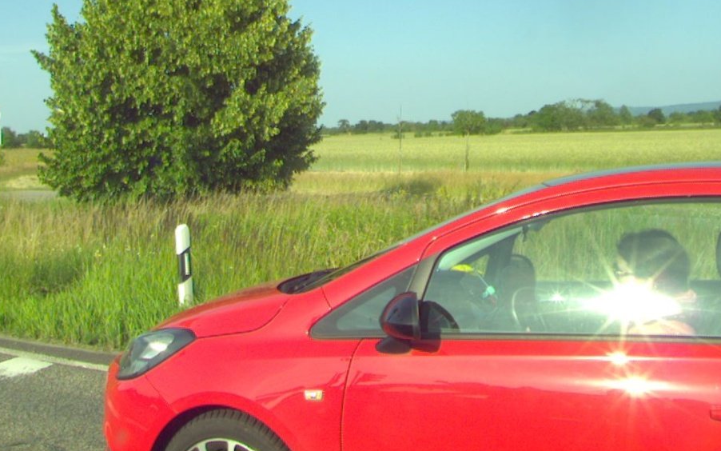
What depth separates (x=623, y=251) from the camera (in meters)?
2.59

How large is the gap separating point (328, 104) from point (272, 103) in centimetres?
261

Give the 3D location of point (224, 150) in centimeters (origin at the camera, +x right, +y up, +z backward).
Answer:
(-303, 157, -1701)

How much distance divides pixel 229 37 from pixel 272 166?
120 inches

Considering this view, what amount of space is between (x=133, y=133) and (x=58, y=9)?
346cm

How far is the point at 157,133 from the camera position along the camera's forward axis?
55.4ft

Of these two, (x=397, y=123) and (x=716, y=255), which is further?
(x=397, y=123)

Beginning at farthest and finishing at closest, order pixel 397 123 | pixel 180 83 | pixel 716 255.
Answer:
pixel 397 123 > pixel 180 83 > pixel 716 255

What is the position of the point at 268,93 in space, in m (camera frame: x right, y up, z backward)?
(-2.18, 2.95, -18.12)

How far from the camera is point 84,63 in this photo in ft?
59.1

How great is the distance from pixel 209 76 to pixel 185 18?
1.32 metres

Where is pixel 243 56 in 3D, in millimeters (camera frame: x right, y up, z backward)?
(-2573, 3547, -16798)

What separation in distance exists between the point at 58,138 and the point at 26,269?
9764 mm

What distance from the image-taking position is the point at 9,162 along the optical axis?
238 ft

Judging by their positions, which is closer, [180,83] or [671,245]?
[671,245]

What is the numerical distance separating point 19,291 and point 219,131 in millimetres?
9461

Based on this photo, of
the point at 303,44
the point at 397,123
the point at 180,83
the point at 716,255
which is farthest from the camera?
the point at 397,123

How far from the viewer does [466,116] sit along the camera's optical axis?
41.4m

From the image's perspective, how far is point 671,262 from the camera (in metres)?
2.62

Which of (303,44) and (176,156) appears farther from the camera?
(303,44)

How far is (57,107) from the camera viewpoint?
16.6m

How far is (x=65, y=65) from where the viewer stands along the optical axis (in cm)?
1775

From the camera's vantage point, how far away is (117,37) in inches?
649
